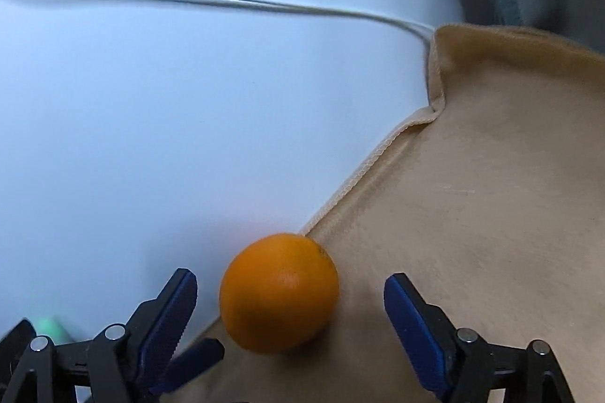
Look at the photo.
Q: What gripper opening do I need for the orange?
A: 6.8 centimeters.
Q: Estimate how far the cloth at pixel (520, 231) lies from the orange at pixel (281, 292) in the physical scene.
A: 11.6 centimeters.
